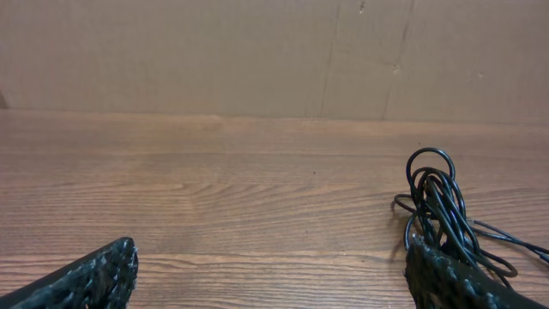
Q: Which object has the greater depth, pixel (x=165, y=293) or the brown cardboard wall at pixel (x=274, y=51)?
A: The brown cardboard wall at pixel (x=274, y=51).
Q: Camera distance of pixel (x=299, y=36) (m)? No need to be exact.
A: 0.54 m.
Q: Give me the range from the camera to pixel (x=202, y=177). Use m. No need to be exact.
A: 0.41 m.
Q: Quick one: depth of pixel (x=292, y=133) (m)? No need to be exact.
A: 0.55 m.
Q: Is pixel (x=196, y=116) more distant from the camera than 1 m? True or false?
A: False.
